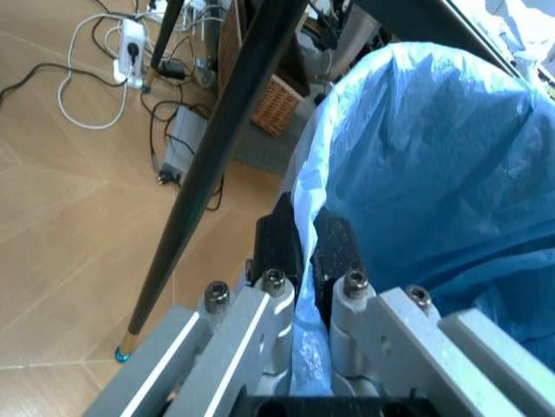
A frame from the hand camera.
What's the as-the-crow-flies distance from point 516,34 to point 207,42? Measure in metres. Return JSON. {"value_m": 1.290}
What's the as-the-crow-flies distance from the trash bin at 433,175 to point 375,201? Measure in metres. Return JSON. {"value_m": 0.042}
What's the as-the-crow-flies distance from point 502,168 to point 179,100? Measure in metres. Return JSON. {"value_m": 1.193}
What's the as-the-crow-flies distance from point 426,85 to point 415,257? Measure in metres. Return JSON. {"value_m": 0.118}
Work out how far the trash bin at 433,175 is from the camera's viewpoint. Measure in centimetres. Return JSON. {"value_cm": 19.8}
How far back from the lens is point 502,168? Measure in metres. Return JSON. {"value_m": 0.189}
